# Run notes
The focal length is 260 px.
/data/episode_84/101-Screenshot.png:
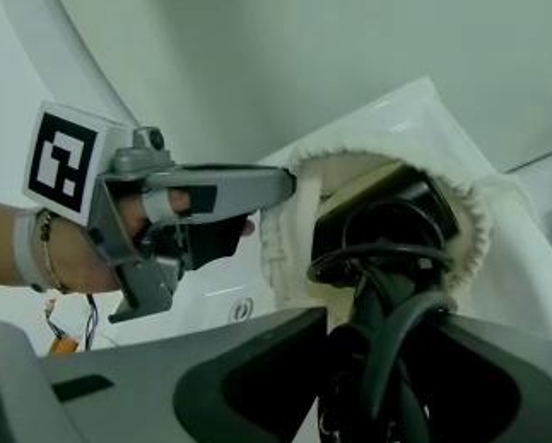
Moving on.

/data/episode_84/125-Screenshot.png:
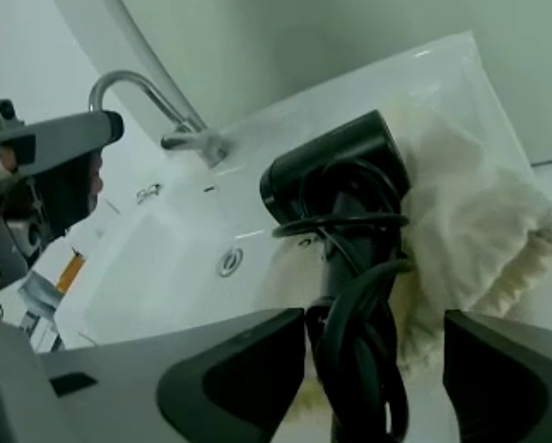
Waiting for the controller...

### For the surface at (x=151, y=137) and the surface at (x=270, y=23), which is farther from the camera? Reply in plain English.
In terms of distance to the camera, between the surface at (x=151, y=137) and the surface at (x=270, y=23) the larger belongs to the surface at (x=151, y=137).

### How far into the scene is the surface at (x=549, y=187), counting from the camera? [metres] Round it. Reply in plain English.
From the look of it, the surface at (x=549, y=187) is 0.35 m from the camera.

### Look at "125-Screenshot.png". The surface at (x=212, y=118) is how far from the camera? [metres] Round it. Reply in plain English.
The depth of the surface at (x=212, y=118) is 0.78 m.

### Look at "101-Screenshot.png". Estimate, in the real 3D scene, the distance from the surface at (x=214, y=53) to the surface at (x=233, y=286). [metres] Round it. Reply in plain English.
The direct distance between the surface at (x=214, y=53) and the surface at (x=233, y=286) works out to 0.53 m.

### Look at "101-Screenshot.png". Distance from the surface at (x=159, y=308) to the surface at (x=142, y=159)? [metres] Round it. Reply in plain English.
distance from the surface at (x=142, y=159) to the surface at (x=159, y=308) is roughly 0.12 m

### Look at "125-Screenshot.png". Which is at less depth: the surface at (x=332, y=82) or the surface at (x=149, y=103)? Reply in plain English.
Depth-wise, of the surface at (x=332, y=82) and the surface at (x=149, y=103), the nearer is the surface at (x=332, y=82).

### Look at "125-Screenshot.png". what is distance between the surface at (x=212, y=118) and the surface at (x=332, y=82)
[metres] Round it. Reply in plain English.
Taking depth into account, the surface at (x=212, y=118) and the surface at (x=332, y=82) are 0.50 m apart.

